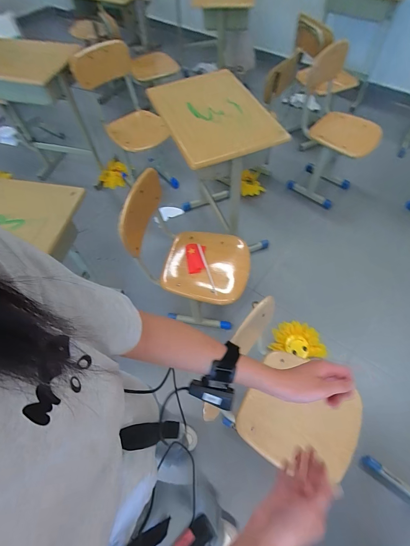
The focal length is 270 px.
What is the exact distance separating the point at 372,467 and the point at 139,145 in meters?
2.17

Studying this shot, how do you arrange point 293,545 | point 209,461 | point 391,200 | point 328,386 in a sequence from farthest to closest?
point 391,200
point 209,461
point 328,386
point 293,545

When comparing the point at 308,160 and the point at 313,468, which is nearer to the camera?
the point at 313,468

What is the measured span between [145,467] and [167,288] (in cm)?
79.8

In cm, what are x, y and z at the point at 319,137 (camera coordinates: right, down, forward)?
(70.4, -82.8, 171.1)

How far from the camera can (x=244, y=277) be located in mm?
1152

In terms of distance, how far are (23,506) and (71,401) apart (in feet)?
0.22

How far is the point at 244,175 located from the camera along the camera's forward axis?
2.23 metres

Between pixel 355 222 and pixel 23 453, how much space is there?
2.30m

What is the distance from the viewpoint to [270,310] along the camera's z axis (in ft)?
2.41

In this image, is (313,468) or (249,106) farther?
(249,106)

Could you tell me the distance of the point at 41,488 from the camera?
182mm

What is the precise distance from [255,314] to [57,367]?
53.8 cm

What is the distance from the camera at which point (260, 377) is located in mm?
369

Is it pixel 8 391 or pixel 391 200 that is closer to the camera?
pixel 8 391

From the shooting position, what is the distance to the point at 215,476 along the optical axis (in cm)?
116.5

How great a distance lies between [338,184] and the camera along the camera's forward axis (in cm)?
203.7

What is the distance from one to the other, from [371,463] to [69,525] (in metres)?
1.38

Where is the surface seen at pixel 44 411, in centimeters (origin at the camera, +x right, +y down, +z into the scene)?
(-11.8, 10.3, 19.4)

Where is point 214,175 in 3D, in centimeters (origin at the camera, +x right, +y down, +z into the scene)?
(4.0, -39.3, 112.9)

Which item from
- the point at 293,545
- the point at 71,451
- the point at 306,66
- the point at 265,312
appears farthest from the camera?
the point at 306,66

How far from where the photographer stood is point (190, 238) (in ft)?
4.22

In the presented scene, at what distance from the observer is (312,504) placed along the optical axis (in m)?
0.31
